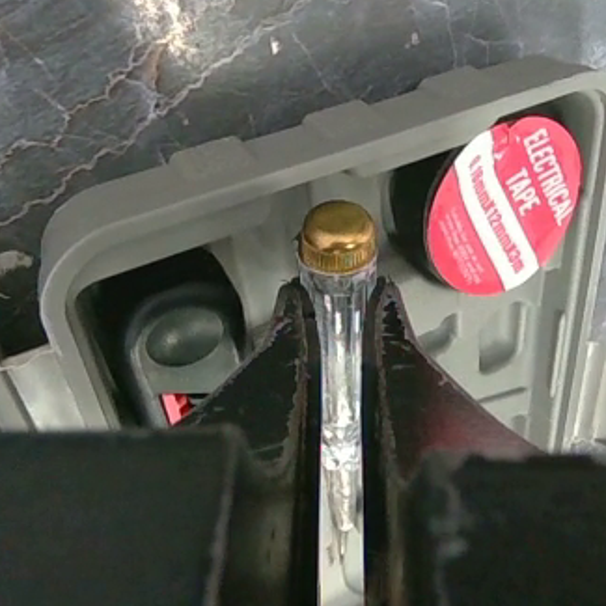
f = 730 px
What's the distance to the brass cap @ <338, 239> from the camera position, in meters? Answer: 0.128 meters
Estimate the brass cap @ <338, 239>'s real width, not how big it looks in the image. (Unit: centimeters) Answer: 1.3 centimeters
